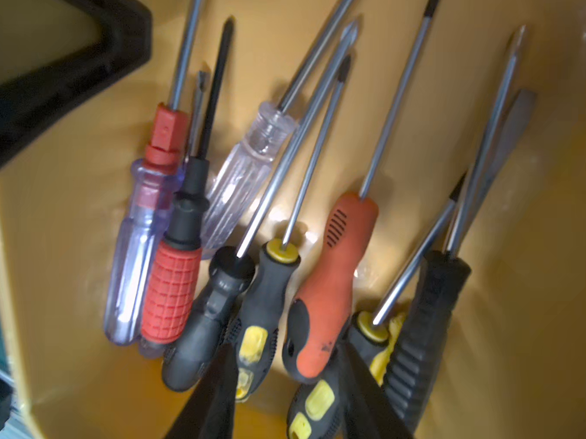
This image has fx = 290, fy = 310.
Q1. For someone standing behind the camera and facing the same way, is the black handle at pixel <414, 363> to their left or right of the screwdriver at pixel <189, 356>?
A1. Right.

Q2. If the camera had to dodge the black handle at pixel <414, 363>, which way should it dodge, left or right?
A2. Left.

Q3. Because of the screwdriver at pixel <189, 356>, which side of the frame is the safe lane, right or left?
A3. Right.

